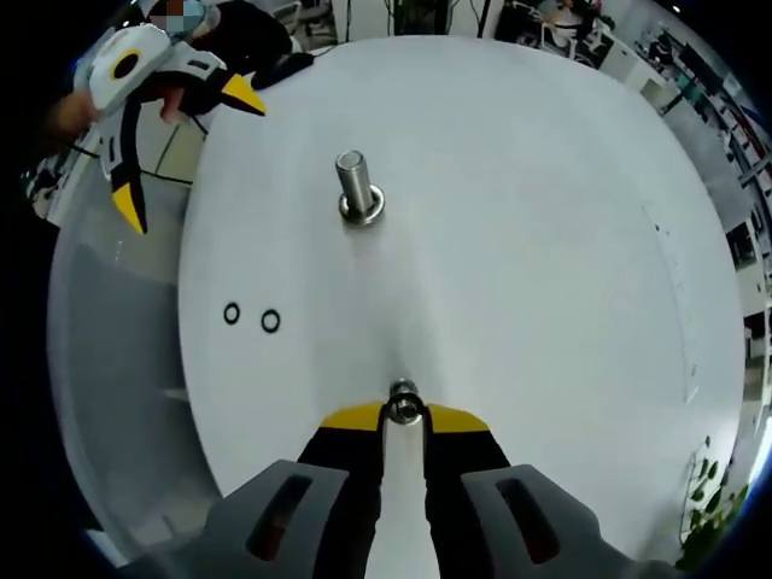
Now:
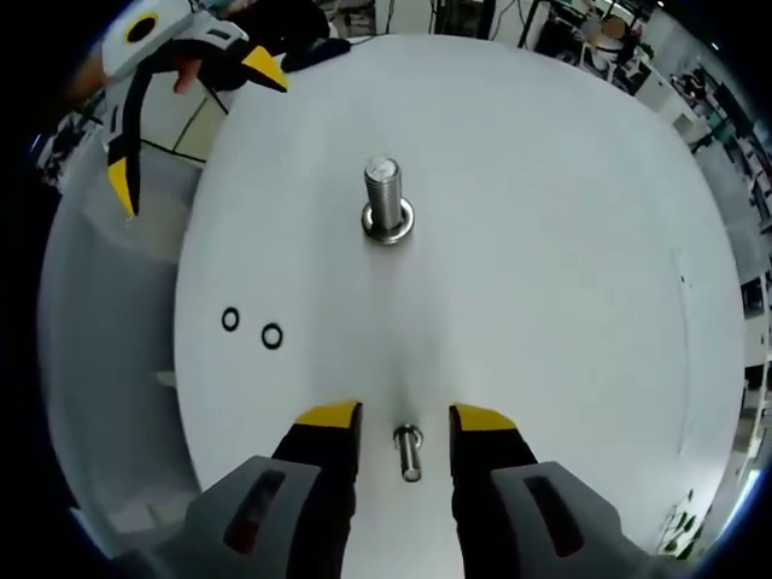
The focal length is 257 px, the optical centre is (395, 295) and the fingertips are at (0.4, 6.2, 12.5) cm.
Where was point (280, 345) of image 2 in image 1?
[278, 329]
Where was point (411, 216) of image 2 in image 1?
[382, 198]
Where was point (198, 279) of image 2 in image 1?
[198, 282]
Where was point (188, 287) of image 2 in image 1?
[190, 291]
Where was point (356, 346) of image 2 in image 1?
[346, 321]
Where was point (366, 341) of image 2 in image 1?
[354, 316]
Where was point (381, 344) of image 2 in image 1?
[369, 318]
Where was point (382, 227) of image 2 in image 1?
[357, 210]
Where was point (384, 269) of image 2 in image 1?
[362, 248]
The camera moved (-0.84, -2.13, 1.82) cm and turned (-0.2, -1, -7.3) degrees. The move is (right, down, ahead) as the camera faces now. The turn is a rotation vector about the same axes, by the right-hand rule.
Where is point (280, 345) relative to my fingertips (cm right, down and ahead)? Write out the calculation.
In image 1: (278, 329)
Lens distortion: too large to triangulate
Estimated depth ~ 16.6 cm
Right of the camera ~ -8.1 cm
Down from the camera ~ 3.6 cm
Offset = (right, down, depth) - fingertips = (-8.1, 3.6, 16.6) - (0.4, 6.2, 12.5) = (-8.5, -2.6, 4.1) cm
Would closing now pinch that exact spot? no
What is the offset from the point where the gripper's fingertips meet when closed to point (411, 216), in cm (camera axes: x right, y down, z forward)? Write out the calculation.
In image 1: (382, 198)
Lens distortion: too large to triangulate
Estimated depth ~ 16.8 cm
Right of the camera = (x - centre x) * depth / focal length = (411 - 395) * 16.8 / 257 = 1.0 cm
Down from the camera = (y - centre y) * depth / focal length = (216 - 295) * 16.8 / 257 = -5.2 cm
Offset = (right, down, depth) - fingertips = (1.0, -5.2, 16.8) - (0.4, 6.2, 12.5) = (0.6, -11.4, 4.3) cm
Would closing now pinch that exact spot? no
